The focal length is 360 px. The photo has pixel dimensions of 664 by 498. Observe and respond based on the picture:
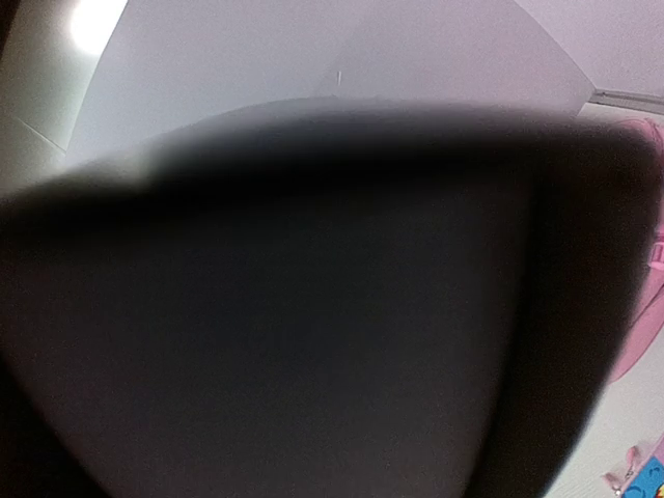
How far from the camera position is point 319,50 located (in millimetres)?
627

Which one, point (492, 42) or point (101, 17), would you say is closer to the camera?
point (492, 42)

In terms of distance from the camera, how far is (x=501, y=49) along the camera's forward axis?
596 mm

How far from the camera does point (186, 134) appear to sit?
2.321 feet

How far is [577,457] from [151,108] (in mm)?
951

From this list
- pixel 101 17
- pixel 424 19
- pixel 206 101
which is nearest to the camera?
pixel 424 19

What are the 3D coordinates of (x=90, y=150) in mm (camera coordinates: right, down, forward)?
(-572, -242, 725)

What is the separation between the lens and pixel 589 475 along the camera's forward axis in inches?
10.38

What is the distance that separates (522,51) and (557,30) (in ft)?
0.310

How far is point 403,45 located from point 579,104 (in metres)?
0.431

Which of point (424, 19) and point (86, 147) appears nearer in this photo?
point (424, 19)

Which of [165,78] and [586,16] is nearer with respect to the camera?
[586,16]

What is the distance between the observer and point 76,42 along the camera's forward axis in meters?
0.913

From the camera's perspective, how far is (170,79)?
0.656 meters

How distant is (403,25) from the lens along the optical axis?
1.954 ft

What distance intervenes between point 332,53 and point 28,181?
1362 mm

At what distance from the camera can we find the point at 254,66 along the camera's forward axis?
64.5 cm

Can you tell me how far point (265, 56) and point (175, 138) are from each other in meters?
0.262

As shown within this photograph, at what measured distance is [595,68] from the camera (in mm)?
535

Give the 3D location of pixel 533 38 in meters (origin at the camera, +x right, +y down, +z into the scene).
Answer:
(0.443, -0.448, 0.578)

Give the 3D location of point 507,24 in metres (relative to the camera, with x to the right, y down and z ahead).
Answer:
(0.379, -0.467, 0.572)

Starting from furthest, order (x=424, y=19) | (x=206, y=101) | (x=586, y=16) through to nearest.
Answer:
(x=206, y=101), (x=424, y=19), (x=586, y=16)

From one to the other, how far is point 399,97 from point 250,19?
340mm
